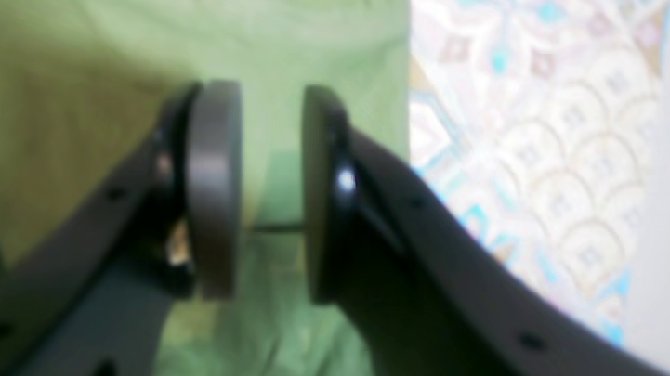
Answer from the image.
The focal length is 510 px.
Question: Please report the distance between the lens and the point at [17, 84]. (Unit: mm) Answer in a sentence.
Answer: In this image, the depth of the point at [17, 84] is roughly 164 mm.

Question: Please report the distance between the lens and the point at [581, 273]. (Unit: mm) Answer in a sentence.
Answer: In this image, the depth of the point at [581, 273] is roughly 258 mm.

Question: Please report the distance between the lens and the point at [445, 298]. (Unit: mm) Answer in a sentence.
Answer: In this image, the depth of the point at [445, 298] is roughly 68 mm.

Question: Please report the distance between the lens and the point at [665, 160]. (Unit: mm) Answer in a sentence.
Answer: In this image, the depth of the point at [665, 160] is roughly 266 mm.

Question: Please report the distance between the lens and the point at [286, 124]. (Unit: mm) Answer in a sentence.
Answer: In this image, the depth of the point at [286, 124] is roughly 192 mm.

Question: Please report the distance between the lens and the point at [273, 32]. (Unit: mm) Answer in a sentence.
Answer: In this image, the depth of the point at [273, 32] is roughly 195 mm.

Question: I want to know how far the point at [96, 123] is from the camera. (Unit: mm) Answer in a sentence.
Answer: The point at [96, 123] has a depth from the camera of 174 mm.

